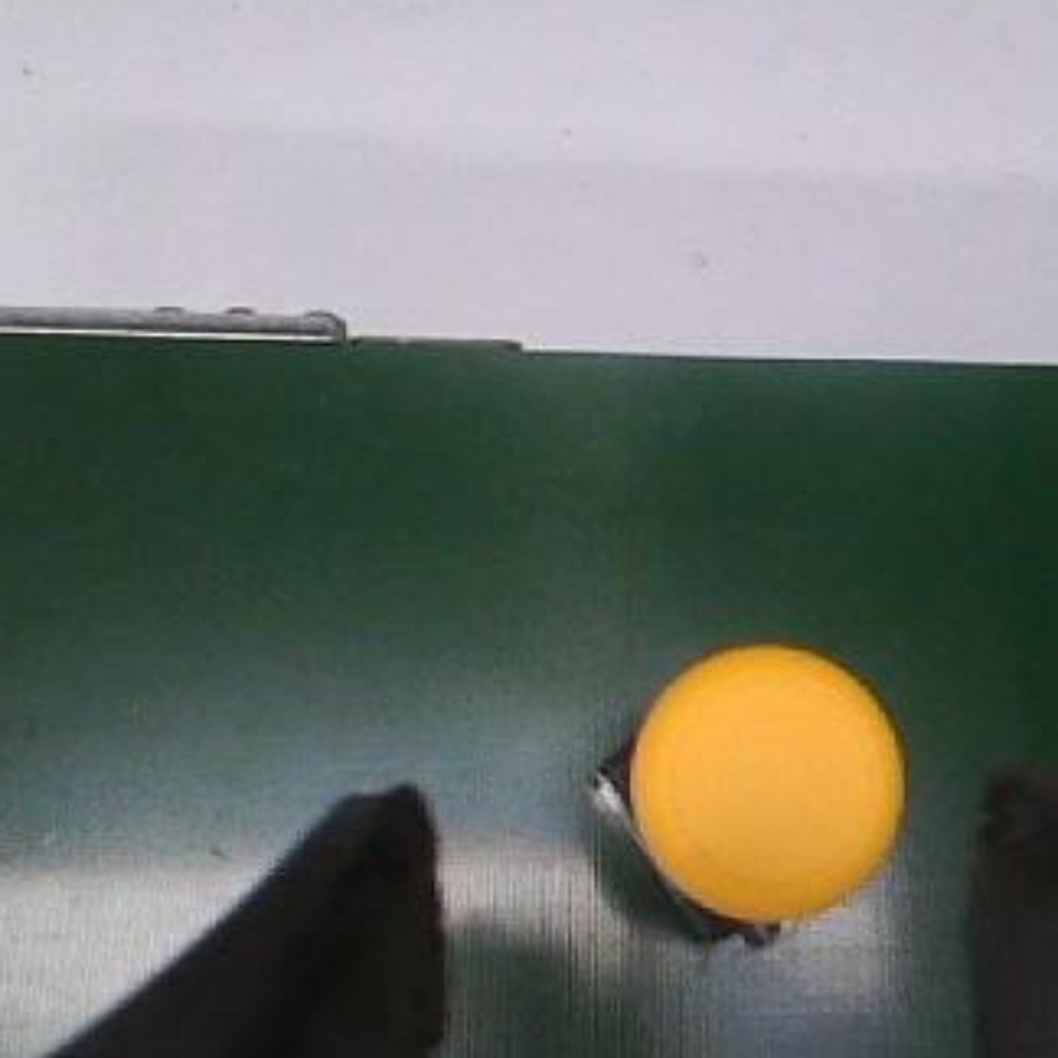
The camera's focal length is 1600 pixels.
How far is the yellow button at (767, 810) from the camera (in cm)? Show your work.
Actual span ≈ 3.3 cm
Edges: (767, 648), (767, 922)
Span in pixels = 922 − 648 = 274 px
Depth = focal length × actual span ÷ span in pixels = 1600 × 3.3 ÷ 274 = 19.3 cm
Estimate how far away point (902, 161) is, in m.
0.402
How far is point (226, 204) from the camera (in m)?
0.380
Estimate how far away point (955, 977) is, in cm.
28.6
